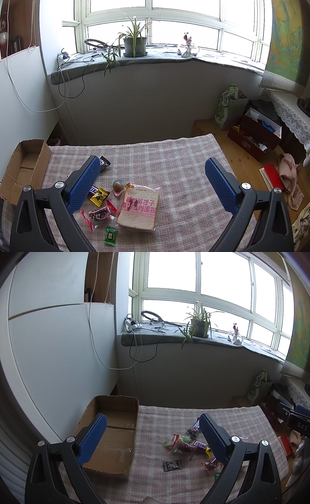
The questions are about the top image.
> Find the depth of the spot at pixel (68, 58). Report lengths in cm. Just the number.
62.7
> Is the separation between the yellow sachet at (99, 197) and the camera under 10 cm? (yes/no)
No.
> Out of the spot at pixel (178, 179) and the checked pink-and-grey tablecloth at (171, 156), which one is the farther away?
checked pink-and-grey tablecloth at (171, 156)
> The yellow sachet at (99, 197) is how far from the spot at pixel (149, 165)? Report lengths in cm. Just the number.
16.8
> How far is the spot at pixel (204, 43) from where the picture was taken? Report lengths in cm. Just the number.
127.0
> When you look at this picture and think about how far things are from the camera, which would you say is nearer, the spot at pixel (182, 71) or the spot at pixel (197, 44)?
spot at pixel (182, 71)
